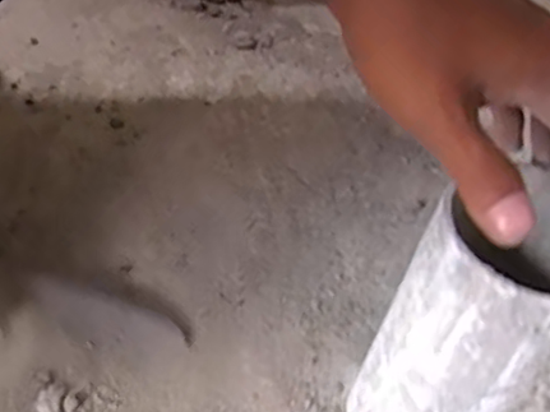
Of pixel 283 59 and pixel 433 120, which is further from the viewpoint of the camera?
pixel 283 59

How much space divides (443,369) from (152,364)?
0.658 ft

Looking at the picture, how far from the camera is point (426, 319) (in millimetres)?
358

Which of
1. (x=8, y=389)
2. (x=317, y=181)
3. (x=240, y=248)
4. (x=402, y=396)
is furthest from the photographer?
(x=317, y=181)

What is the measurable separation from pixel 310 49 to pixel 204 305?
12.09 inches

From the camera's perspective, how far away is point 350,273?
554mm

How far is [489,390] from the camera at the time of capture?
14.11 inches

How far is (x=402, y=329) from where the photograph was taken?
1.248 feet

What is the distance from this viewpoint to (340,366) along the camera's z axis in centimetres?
49.4

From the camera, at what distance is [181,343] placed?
48.9 centimetres

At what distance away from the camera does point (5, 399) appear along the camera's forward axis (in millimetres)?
450

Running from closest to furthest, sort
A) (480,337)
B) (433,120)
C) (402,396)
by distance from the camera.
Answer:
(433,120) → (480,337) → (402,396)

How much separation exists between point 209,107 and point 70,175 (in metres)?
0.140

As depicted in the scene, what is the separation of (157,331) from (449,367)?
8.23 inches

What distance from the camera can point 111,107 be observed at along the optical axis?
2.100 feet

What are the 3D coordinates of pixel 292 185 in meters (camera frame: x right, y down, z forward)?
(0.014, -0.016, 0.611)

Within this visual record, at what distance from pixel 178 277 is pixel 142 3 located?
0.328 m

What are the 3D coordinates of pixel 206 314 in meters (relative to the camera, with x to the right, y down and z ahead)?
(-0.048, 0.076, 0.516)

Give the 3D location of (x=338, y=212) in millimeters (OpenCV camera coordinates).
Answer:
(50, 5, 595)

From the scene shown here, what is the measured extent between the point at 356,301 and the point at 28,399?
9.28 inches

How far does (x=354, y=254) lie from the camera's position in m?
0.567

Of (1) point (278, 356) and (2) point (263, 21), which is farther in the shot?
(2) point (263, 21)

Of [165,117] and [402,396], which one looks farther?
[165,117]
